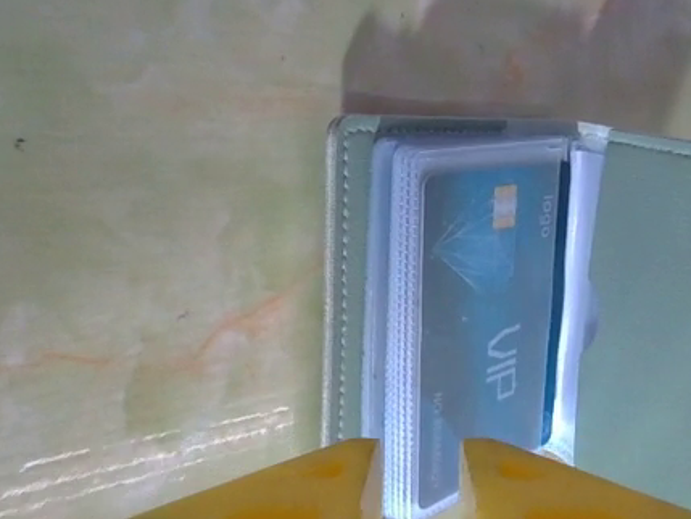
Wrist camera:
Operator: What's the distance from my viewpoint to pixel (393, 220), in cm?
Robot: 14.0 cm, roughly.
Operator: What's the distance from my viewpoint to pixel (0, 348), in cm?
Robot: 11.7 cm, roughly.
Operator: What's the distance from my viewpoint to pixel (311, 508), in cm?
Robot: 7.2 cm, roughly.
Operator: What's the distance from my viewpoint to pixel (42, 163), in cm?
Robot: 11.3 cm, roughly.
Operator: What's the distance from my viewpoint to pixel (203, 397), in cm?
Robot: 14.0 cm, roughly.
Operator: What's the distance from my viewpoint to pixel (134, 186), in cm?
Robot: 12.2 cm, roughly.
